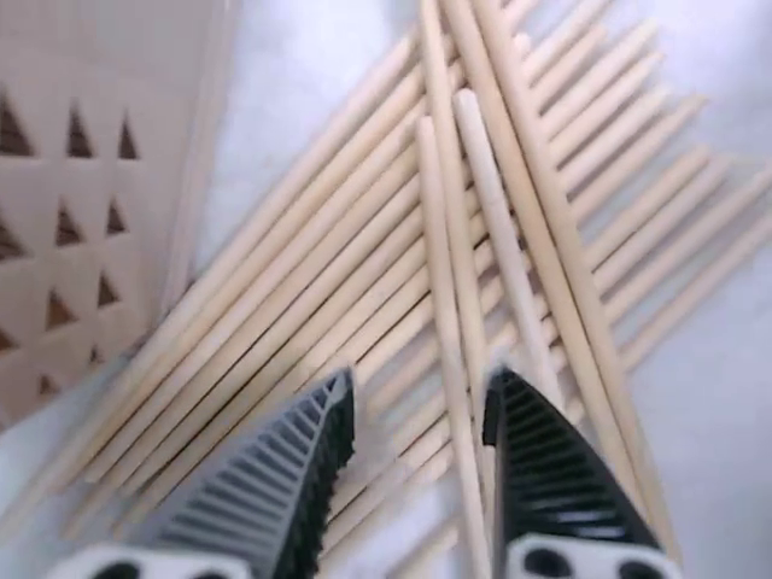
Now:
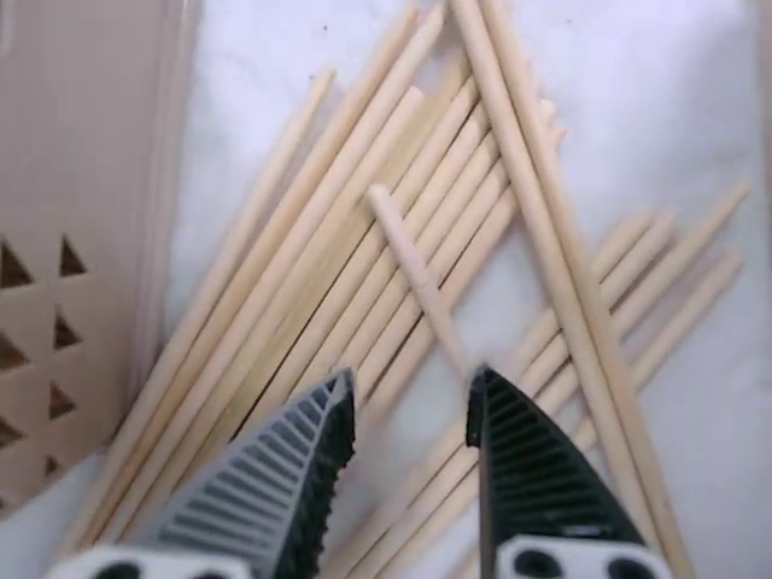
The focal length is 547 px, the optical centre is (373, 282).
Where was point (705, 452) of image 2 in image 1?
[721, 395]
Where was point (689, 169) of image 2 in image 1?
[740, 117]
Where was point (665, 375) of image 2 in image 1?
[693, 318]
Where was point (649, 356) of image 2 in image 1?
[682, 298]
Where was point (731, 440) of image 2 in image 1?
[747, 385]
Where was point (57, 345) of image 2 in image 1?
[110, 234]
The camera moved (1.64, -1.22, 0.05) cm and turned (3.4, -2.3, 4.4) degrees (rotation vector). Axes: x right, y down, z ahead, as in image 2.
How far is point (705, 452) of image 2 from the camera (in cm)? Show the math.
Same point in image 1: (721, 395)
Lens distortion: small
Without the rotation = (721, 395) rotated by (-3.4, 2.3, -4.4) degrees = (767, 404)
Shift in x = 767 - 705 = 62 px
Pixels from centre = 767 - 373 = 394 px
Depth = (focal length * move right - pixels from centre * move ahead) / shift = (547 * 1.64 - 394 * 0.05) / 62 = (897.08 - 19.7) / 62 = 877.38 / 62 = 14.2 cm
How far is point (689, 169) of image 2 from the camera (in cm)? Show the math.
Same point in image 1: (740, 117)
Lens distortion: small
Without the rotation = (740, 117) rotated by (-3.4, 2.3, -4.4) degrees = (753, 119)
Shift in x = 753 - 689 = 64 px
Pixels from centre = 753 - 373 = 380 px
Depth = (focal length * move right - pixels from centre * move ahead) / shift = (547 * 1.64 - 380 * 0.05) / 64 = (897.08 - 19) / 64 = 878.08 / 64 = 13.7 cm
